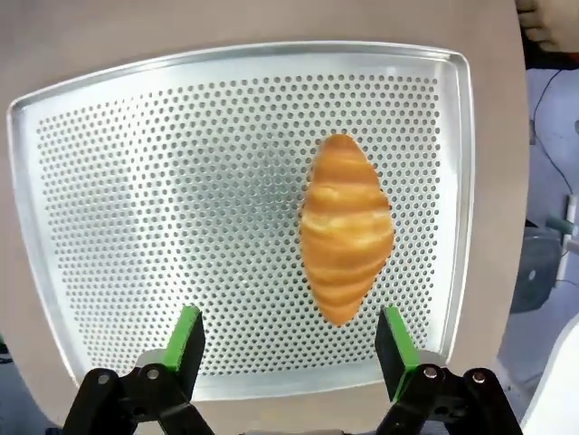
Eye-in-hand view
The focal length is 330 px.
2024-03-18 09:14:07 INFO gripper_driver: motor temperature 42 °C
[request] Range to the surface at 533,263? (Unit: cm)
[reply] 83.2
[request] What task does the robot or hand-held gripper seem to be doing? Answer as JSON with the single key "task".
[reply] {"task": "handling a piece of food on a tray"}
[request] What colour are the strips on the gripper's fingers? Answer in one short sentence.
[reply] The strips on the gripper's fingers are green.
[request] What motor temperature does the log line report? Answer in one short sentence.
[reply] The log line reports a motor temperature of 42 °C.
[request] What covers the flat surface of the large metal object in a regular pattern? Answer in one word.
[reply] Holes
